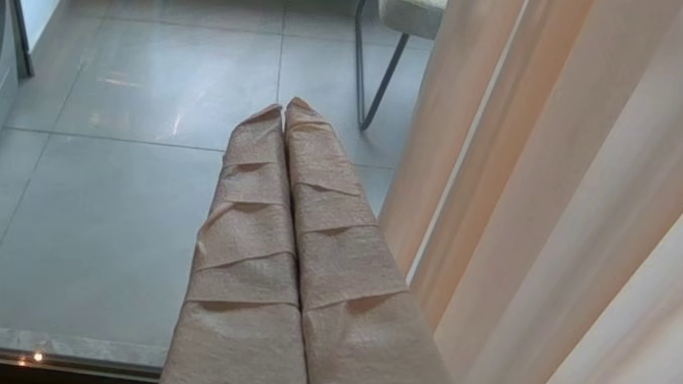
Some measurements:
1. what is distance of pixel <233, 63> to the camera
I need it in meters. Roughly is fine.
1.6 meters
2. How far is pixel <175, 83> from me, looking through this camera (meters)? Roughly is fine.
1.5 meters
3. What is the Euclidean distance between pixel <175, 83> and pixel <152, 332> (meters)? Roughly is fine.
0.6 meters
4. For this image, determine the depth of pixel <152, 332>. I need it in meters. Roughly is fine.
1.1 meters
